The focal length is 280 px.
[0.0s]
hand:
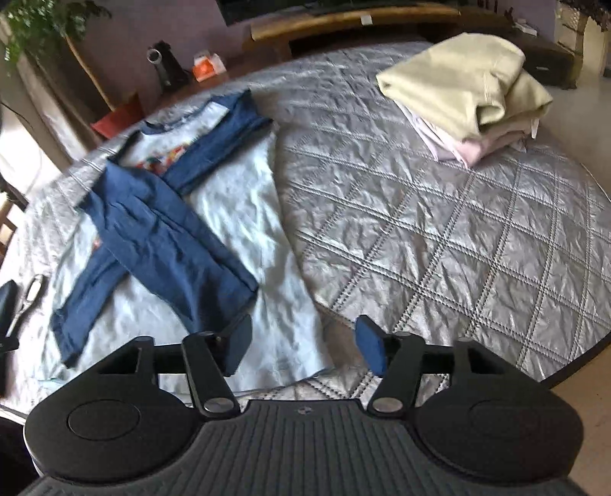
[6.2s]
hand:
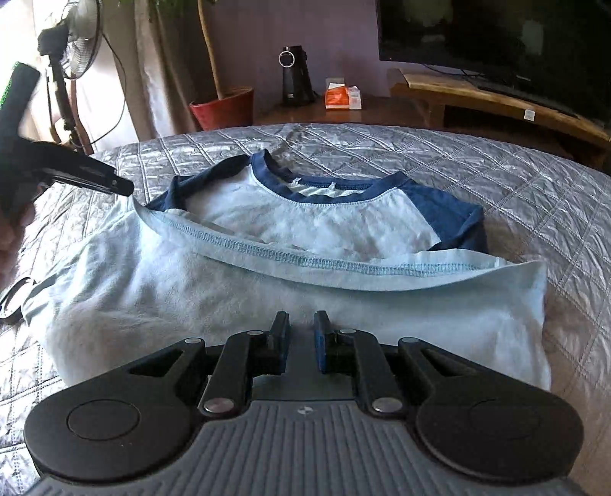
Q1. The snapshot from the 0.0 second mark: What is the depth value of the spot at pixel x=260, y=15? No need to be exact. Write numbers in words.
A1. Eighty-one centimetres

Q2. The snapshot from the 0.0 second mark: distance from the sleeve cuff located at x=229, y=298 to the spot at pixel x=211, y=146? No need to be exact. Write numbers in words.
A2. Twenty-five centimetres

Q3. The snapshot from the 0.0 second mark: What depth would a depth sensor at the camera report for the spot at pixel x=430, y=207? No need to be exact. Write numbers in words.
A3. Twenty-four centimetres

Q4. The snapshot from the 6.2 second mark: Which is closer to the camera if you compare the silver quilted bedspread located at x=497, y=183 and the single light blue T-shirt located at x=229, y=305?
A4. The single light blue T-shirt

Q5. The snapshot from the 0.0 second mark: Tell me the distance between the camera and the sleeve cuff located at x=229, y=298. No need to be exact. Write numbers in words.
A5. Twenty-three centimetres

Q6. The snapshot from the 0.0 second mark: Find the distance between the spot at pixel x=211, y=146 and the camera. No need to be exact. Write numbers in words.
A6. Thirty-seven centimetres

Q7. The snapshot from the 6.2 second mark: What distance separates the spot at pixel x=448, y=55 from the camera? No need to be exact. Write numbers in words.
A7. Seventy centimetres

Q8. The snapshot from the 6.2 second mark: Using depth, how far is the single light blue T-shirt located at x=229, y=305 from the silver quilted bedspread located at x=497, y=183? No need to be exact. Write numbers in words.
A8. Thirty-one centimetres

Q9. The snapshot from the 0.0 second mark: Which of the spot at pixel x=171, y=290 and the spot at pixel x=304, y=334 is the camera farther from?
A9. The spot at pixel x=171, y=290

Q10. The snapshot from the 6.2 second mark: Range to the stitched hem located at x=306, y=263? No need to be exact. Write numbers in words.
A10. Seventeen centimetres

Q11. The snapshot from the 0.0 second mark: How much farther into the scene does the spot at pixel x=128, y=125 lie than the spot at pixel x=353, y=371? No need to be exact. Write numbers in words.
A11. Seventy-five centimetres

